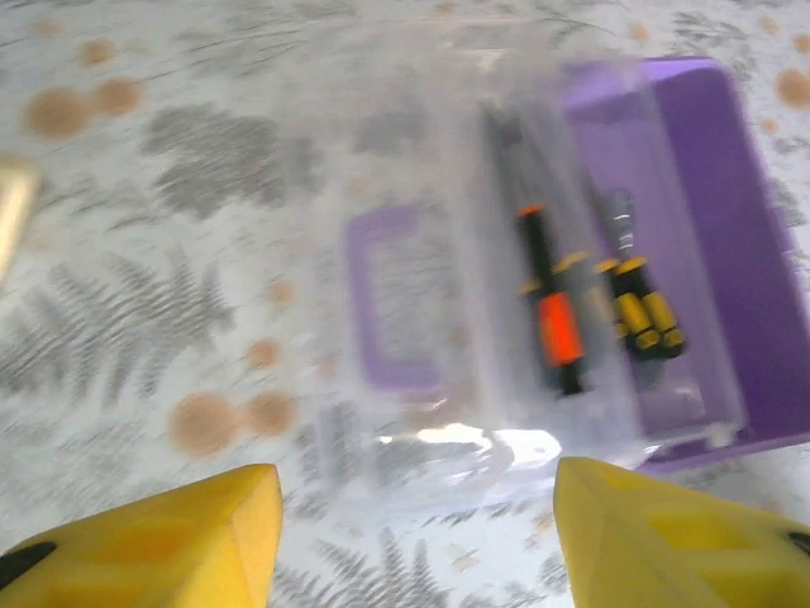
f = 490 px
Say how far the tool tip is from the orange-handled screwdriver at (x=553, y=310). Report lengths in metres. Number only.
0.174

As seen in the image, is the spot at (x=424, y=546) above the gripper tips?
no

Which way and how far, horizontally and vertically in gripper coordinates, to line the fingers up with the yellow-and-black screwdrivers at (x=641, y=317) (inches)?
5.0 right / 2.2 down

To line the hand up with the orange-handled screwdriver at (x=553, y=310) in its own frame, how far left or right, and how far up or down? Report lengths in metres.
0.070 right / 0.040 down

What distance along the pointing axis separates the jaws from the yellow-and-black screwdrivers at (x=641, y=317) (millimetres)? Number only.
176

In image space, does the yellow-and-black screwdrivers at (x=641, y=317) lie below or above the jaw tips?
above

